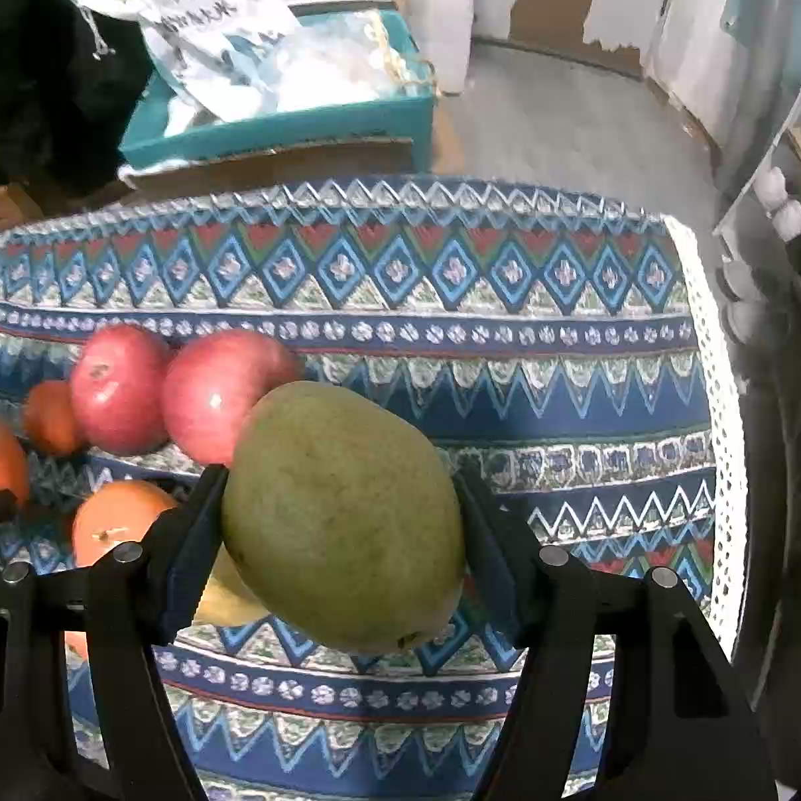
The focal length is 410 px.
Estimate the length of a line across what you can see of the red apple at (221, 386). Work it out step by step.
Real span ≈ 6.5 cm
Endpoints: (175, 442), (265, 335)
Apparent span = √((265 − 175)² + (442 − 335)²) = 140 px
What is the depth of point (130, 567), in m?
0.066
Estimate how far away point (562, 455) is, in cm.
19.8
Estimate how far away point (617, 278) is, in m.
0.219
